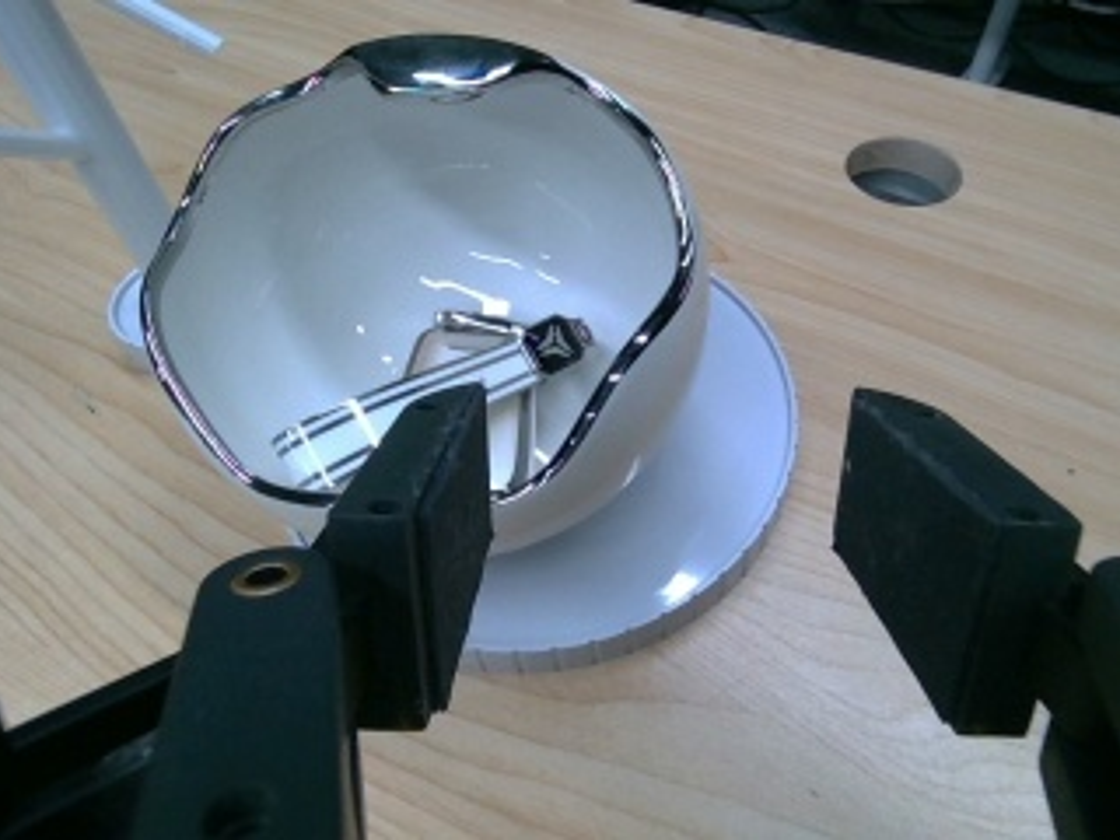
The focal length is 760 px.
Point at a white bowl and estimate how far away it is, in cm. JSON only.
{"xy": [390, 211], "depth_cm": 22.7}
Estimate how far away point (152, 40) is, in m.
0.433
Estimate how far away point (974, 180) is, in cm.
32.7
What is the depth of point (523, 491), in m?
0.161
